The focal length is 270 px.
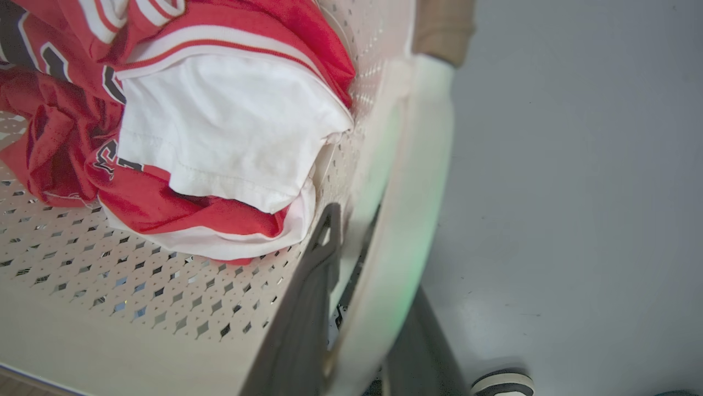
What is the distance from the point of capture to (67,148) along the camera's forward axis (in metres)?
0.202

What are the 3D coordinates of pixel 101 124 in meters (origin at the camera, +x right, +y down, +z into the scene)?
(-0.196, -0.054, 0.206)

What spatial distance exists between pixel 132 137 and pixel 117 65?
4.9cm

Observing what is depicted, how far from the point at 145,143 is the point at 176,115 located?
34 mm

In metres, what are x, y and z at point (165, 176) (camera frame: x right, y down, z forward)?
(-0.133, -0.013, 0.192)

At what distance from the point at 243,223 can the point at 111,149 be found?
0.113 m

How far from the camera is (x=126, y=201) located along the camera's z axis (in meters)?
0.199

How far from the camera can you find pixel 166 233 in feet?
0.668

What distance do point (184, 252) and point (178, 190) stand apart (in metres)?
0.053

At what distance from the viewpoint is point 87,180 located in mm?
201

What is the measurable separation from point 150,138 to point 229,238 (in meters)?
0.089

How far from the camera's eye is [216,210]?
197 millimetres

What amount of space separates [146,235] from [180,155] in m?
0.074

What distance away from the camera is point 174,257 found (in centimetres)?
22.0

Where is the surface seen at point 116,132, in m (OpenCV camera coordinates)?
(-0.181, -0.047, 0.204)

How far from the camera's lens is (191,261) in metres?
0.219

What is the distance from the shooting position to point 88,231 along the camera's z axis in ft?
0.702

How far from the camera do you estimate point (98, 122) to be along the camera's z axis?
204 millimetres
